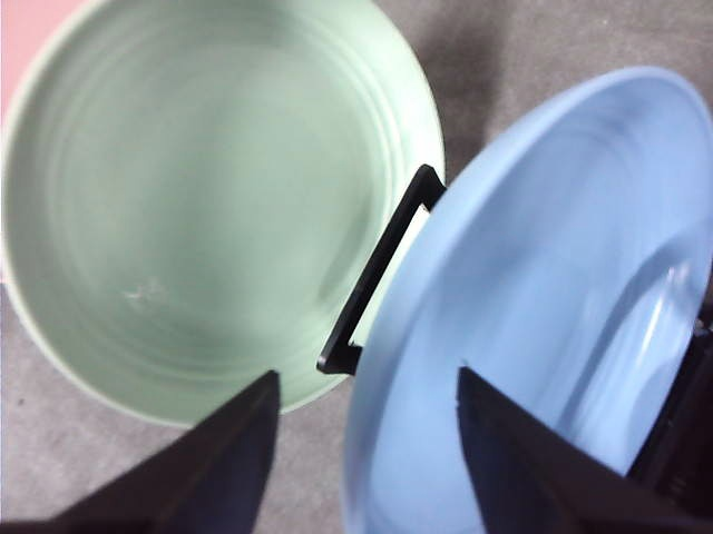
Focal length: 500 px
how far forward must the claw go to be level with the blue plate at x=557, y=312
Close to 71 millimetres.

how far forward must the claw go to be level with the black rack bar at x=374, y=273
Close to 104 millimetres.

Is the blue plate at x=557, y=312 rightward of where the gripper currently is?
yes

